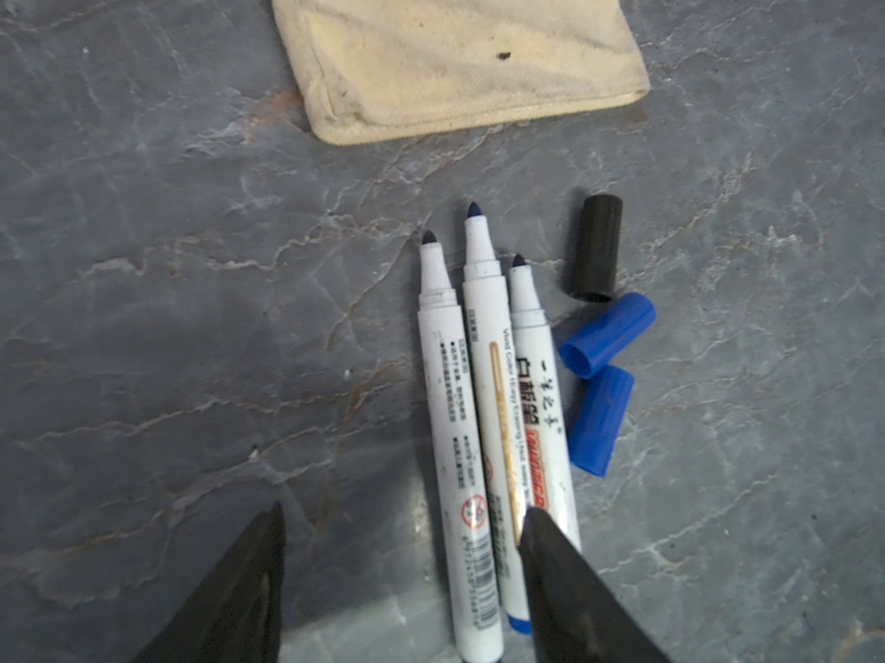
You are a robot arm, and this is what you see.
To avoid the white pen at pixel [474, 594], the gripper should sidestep left.
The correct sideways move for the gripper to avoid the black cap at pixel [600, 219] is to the left.
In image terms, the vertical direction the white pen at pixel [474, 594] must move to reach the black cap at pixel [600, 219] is up.
